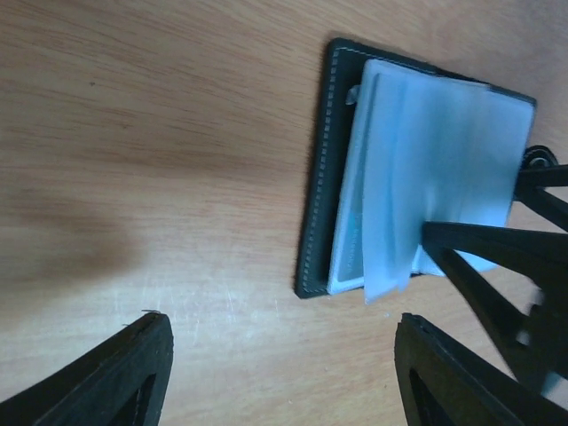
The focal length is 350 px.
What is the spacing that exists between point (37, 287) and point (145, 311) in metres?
0.033

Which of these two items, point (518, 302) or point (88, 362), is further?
point (518, 302)

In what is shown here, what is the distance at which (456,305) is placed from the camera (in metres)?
0.225

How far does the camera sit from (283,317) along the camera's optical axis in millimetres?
152

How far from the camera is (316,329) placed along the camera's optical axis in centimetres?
16.4

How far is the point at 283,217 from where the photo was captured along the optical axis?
0.453ft

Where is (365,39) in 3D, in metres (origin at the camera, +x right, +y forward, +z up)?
(0.033, 0.136, 0.067)

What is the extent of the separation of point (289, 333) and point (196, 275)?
0.056 meters

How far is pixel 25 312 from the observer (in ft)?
0.330

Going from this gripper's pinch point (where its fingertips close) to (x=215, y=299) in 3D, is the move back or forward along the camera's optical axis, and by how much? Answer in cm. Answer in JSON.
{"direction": "forward", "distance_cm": 3.7}

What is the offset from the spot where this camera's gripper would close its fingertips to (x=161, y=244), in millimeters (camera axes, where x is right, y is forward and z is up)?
(-41, 21, 22)

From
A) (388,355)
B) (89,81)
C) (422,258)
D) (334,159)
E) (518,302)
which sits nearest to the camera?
(89,81)

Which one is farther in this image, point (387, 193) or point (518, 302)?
point (518, 302)

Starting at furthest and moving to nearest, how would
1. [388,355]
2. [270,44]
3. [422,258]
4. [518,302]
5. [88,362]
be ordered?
[518,302] → [388,355] → [422,258] → [270,44] → [88,362]

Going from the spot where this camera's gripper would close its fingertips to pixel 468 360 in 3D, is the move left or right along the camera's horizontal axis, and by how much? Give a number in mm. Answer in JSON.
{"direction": "right", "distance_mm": 35}

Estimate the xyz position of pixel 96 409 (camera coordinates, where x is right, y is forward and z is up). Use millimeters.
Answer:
(-32, 60, -35)

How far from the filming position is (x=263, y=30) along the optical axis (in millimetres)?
115

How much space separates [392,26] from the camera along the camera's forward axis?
0.141 meters

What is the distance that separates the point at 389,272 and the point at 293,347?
0.056 meters

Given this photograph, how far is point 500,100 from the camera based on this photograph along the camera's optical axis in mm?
169

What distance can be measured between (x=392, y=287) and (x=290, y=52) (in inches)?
4.58

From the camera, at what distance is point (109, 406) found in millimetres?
64

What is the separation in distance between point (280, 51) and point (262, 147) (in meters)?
0.033

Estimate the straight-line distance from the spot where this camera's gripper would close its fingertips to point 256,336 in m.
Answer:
0.056

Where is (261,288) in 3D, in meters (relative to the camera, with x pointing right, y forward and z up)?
(-0.008, 0.141, -0.032)

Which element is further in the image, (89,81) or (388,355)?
(388,355)

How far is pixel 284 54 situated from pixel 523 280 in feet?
0.855
